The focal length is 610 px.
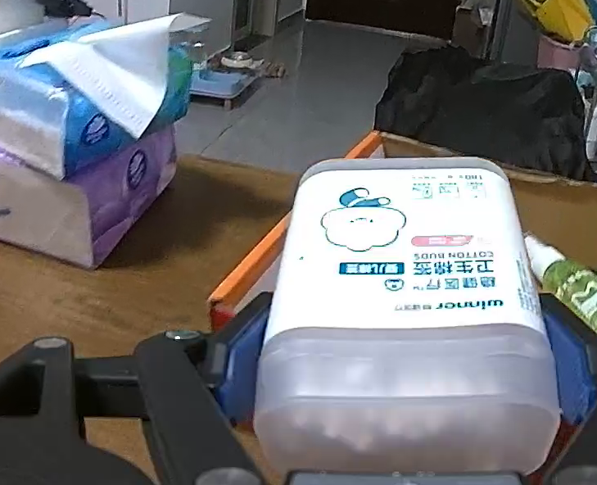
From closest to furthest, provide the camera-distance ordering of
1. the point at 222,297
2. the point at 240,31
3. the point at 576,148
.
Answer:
the point at 222,297, the point at 576,148, the point at 240,31

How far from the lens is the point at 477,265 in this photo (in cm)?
12.1

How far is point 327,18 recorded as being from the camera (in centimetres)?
450.3

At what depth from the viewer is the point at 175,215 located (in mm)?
445

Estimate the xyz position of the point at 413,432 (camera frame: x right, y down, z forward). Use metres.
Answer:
(0.019, 0.034, 0.105)

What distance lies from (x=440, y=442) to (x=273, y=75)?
3205 millimetres

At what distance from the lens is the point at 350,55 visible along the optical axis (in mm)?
3687

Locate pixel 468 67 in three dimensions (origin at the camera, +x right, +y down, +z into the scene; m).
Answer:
(0.403, -0.416, 1.384)

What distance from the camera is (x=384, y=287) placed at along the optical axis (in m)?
0.12

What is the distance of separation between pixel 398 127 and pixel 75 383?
1.32 metres

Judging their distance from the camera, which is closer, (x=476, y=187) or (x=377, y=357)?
(x=377, y=357)

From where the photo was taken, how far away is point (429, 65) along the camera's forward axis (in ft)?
4.51

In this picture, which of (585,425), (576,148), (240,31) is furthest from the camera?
(240,31)

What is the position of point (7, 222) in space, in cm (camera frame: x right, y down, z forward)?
(-19.6, -0.7, 37.9)

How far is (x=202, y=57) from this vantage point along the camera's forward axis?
9.300 ft

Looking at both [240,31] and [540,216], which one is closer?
[540,216]

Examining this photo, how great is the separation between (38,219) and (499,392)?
33.7 cm

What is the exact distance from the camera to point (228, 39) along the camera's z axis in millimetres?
3313

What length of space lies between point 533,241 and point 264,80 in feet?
9.41

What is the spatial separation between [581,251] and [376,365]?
344mm

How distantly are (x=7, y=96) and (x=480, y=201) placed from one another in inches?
12.18

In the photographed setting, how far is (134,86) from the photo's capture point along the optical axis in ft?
1.21

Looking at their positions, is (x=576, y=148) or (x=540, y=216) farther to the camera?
(x=576, y=148)
